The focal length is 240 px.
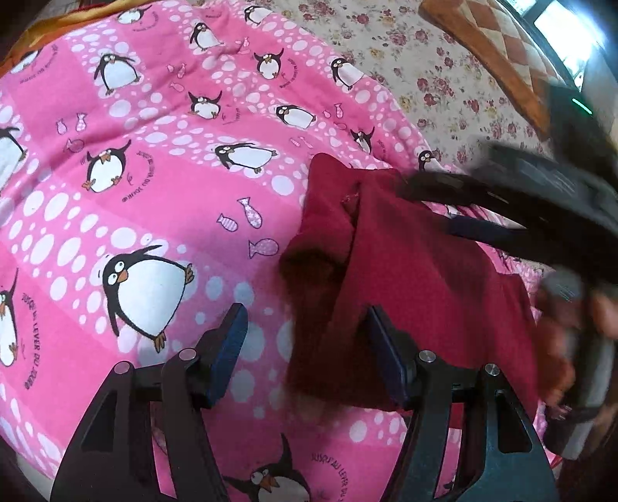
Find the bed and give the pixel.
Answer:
(443, 80)

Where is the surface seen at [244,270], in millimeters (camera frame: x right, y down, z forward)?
(-34, 10, 129)

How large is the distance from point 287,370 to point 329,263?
63 millimetres

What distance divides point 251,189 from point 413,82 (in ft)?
1.13

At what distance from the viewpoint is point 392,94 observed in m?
0.30

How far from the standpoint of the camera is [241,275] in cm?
12.6

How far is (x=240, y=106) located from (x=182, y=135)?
0.10 m

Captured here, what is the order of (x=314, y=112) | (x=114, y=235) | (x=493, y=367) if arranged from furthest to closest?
(x=314, y=112)
(x=114, y=235)
(x=493, y=367)

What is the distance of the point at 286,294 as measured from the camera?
0.13 meters

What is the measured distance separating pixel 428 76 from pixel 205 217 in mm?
412

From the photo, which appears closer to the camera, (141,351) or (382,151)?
(141,351)

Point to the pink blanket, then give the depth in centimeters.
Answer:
(162, 201), 13.1 centimeters

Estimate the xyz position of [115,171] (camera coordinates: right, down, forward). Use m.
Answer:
(-0.142, -0.061, 0.127)

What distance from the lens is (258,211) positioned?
0.15 meters

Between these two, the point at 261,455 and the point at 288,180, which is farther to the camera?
the point at 288,180

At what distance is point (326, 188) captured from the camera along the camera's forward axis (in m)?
0.18

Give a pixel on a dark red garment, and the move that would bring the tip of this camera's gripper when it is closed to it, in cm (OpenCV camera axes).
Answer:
[417, 293], offset (7.0, -1.0, 0.4)

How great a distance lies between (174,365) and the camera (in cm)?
6.5

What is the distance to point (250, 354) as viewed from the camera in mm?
106

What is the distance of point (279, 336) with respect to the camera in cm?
11.8
